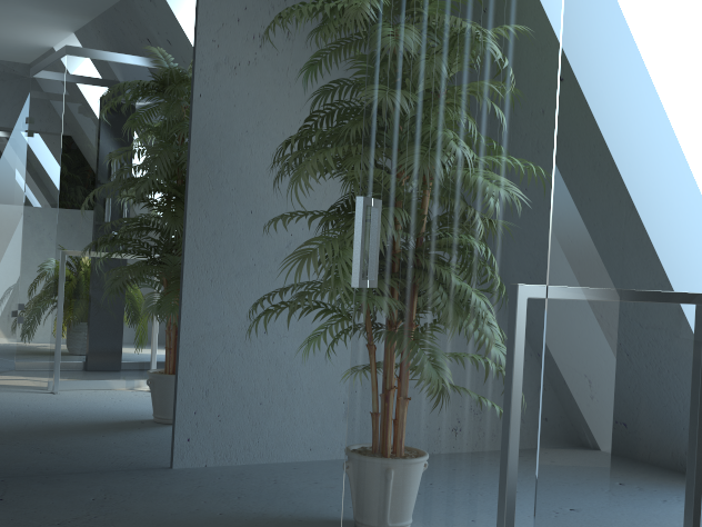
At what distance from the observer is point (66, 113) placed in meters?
3.80

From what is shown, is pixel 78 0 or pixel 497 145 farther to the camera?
pixel 78 0

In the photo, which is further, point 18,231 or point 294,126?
point 294,126

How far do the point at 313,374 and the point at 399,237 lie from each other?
110 inches

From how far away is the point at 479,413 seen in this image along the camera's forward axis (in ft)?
5.14

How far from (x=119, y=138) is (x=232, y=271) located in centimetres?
72

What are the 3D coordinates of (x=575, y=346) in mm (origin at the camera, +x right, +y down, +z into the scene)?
(342, 126, 1504)

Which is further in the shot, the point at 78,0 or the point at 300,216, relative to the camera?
the point at 78,0

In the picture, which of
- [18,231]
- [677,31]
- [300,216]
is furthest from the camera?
[18,231]

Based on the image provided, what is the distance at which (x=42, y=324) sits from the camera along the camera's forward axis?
12.4 feet

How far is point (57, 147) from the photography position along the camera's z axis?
12.4 ft

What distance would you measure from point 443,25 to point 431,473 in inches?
28.7

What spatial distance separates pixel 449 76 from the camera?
1.60 metres

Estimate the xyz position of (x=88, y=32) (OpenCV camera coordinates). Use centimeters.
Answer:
(-103, -90, 383)

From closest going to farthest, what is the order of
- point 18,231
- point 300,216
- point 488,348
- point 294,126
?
1. point 488,348
2. point 300,216
3. point 18,231
4. point 294,126

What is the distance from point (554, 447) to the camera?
151 cm

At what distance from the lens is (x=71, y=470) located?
386 centimetres

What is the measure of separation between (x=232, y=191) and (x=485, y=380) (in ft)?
8.91

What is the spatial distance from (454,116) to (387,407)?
1.61 ft

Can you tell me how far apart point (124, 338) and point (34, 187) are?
27.2 inches

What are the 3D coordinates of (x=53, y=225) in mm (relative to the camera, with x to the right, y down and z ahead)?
(-1148, -148, 3790)

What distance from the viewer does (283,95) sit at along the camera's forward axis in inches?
167

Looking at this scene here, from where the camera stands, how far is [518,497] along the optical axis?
154cm
